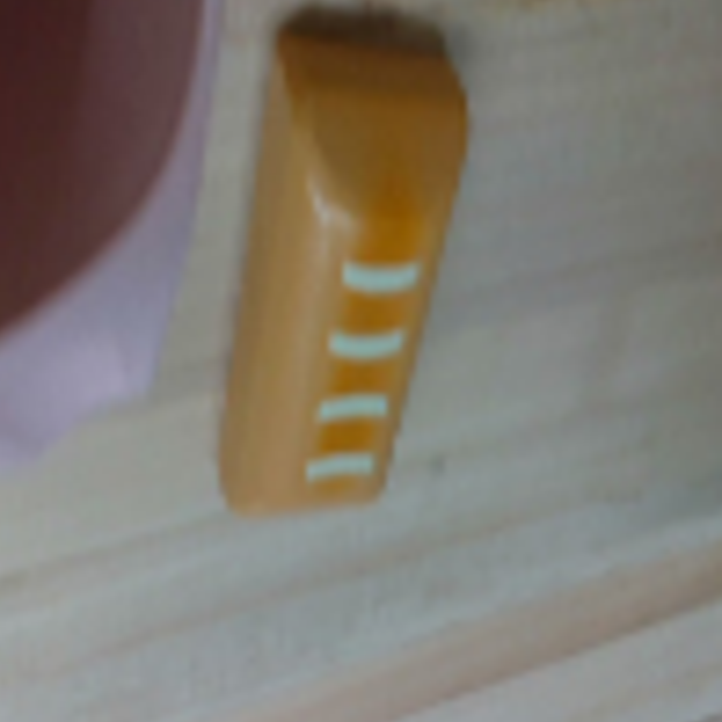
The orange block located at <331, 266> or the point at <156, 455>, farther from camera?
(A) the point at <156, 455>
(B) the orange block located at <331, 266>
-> A
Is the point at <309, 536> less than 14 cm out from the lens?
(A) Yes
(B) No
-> B
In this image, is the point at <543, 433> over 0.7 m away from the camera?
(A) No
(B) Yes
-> A
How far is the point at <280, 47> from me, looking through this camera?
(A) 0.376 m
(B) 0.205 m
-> B
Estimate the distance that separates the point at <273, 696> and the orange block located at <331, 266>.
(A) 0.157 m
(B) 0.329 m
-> A
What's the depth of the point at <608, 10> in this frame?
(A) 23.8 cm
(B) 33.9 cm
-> A
